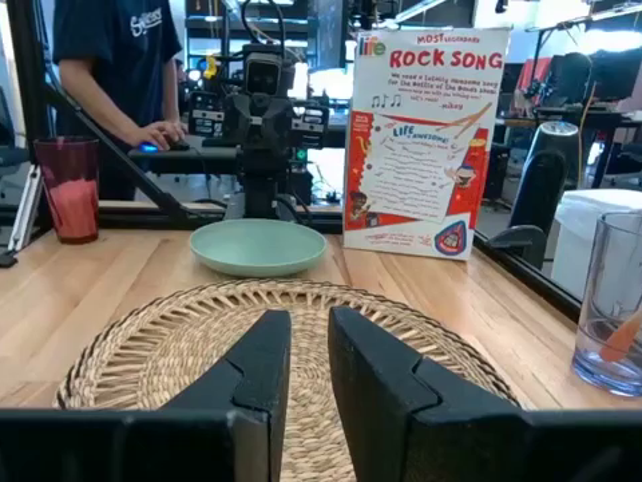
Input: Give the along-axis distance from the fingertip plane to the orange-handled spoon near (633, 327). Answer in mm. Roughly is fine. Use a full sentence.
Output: The forward distance from the fingertips along the approach axis to the orange-handled spoon near (633, 327) is 212mm.
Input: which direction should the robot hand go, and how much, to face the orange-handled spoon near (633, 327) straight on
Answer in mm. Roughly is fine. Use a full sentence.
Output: To center the orange-handled spoon near (633, 327) on the tool axis, the gripper moves 285mm to the right and 132mm down.
